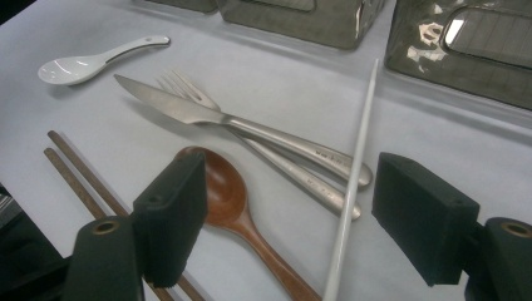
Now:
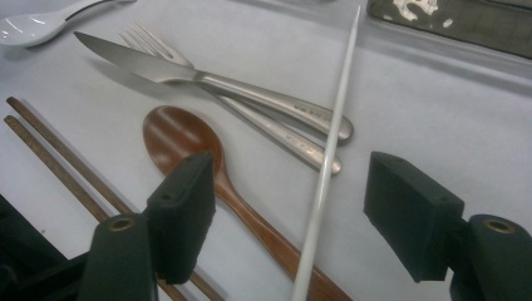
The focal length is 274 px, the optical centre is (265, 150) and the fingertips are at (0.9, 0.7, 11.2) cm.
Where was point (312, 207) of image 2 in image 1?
[333, 251]
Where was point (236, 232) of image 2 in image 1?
[258, 274]
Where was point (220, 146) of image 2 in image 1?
[244, 186]
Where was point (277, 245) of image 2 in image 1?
[298, 289]
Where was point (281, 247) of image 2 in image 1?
[302, 291]
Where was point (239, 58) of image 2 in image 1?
[263, 103]
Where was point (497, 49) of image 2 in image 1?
[511, 104]
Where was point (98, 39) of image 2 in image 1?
[135, 81]
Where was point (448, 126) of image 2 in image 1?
[466, 176]
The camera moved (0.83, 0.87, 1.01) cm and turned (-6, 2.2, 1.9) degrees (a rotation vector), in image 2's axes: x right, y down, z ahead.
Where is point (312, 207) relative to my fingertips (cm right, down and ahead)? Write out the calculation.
Match in image 1: (333, 251)
Lens distortion: small, but the point shifts too little to triangulate reliably
Depth ≈ 15.6 cm
Right of the camera = (x − centre x) × depth ÷ focal length = (312 − 265) × 15.6 ÷ 274 = 2.7 cm
Down from the camera = (y − centre y) × depth ÷ focal length = (207 − 150) × 15.6 ÷ 274 = 3.2 cm
From the fingertips = (right, down, depth) − fingertips = (2.7, 3.2, 15.6) − (0.9, 0.7, 11.2) = (1.8, 2.5, 4.4) cm
Between the fingers? no
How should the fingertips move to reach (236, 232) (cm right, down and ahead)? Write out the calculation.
Match in image 1: (258, 274)
Lens distortion: small
Corrected for the turn = (258, 274) rotated by (6, -2.2, -1.9) degrees = (251, 241)
Parallax in x = 251 − 236 = 15 px
Pixels from centre = 251 − 265 = -14 px
Depth = (focal length × move right − pixels from centre × move ahead) ÷ parallax = (274 × 0.83 − (-14) × 1.01) ÷ 15 = (227.42 − (-14.14)) ÷ 15 = 241.56 ÷ 15 = 16.1 cm
Right of the camera = (x − centre x) × depth ÷ focal length = (236 − 265) × 16.1 ÷ 274 = -1.7 cm
Down from the camera = (y − centre y) × depth ÷ focal length = (232 − 150) × 16.1 ÷ 274 = 4.8 cm
From the fingertips = (right, down, depth) − fingertips = (-1.7, 4.8, 16.1) − (0.9, 0.7, 11.2) = (-2.6, 4.1, 4.9) cm
Between the fingers? no
